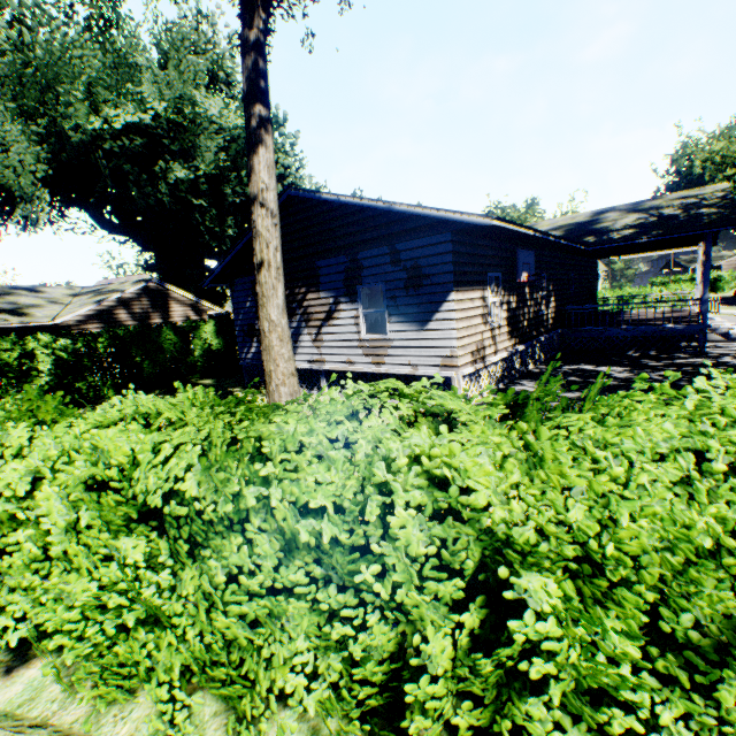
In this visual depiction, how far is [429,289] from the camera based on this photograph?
9414 mm

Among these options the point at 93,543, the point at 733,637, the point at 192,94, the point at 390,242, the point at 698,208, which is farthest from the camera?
the point at 192,94

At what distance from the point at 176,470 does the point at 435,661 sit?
5.92 ft

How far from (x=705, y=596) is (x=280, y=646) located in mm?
2172

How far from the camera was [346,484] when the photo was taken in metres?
2.00

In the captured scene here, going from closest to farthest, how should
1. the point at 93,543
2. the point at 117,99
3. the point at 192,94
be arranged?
1. the point at 93,543
2. the point at 117,99
3. the point at 192,94

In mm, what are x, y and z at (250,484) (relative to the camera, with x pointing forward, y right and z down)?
(2307, -739, 732)

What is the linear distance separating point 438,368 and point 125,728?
8.28m

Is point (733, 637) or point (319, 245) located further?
point (319, 245)

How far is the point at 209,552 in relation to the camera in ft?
6.94

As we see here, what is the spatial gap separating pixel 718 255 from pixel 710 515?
9785 cm

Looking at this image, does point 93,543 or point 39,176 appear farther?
point 39,176

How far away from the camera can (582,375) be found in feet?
40.2

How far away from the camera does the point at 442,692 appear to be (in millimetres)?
1891

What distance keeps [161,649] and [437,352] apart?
26.6 feet

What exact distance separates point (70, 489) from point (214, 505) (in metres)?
1.13

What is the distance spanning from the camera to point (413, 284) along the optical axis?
9.70 meters

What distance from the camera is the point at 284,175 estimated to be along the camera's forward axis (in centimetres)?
2853

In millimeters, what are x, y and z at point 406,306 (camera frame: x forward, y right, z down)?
(9961, 1043, -1665)

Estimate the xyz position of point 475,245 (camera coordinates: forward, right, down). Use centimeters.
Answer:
(984, 287, -327)

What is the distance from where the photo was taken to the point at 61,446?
9.28 feet

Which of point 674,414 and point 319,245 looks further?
point 319,245

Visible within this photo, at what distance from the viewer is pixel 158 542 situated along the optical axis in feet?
8.54
